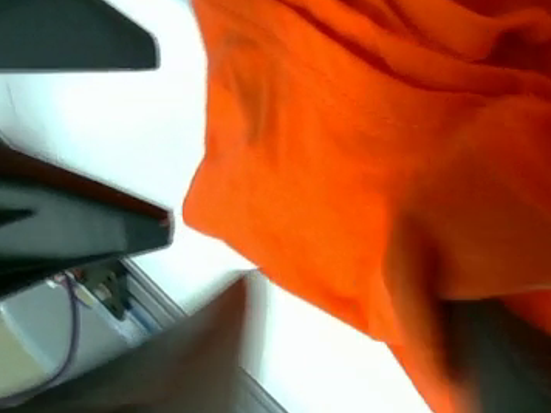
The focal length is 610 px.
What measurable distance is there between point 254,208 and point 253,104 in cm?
3.8

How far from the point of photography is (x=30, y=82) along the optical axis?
42.7 centimetres

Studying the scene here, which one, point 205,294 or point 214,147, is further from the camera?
point 205,294

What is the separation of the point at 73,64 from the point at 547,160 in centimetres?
16.5

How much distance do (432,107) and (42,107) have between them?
0.35m

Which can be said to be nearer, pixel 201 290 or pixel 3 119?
pixel 201 290

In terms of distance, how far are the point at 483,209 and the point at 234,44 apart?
0.347ft

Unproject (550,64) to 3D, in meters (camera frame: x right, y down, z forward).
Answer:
(0.063, -0.033, 0.132)

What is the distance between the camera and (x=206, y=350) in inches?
3.79

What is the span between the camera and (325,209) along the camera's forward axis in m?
0.19

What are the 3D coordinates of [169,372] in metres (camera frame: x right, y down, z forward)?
(-0.015, 0.023, 0.087)

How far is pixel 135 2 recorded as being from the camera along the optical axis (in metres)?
0.28

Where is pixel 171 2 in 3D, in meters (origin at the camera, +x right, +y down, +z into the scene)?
(-0.044, -0.088, 0.266)

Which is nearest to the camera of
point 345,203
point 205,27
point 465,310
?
point 465,310

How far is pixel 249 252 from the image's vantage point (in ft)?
0.77

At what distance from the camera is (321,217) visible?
0.20 metres

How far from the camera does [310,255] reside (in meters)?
0.22

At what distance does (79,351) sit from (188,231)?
413 mm

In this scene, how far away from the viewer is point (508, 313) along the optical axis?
10.7cm

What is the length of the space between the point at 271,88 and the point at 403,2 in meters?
0.06

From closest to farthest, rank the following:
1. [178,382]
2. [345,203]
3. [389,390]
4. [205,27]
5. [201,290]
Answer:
[178,382] < [345,203] < [205,27] < [389,390] < [201,290]

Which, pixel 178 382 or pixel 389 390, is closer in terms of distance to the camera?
pixel 178 382

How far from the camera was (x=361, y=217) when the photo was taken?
184mm
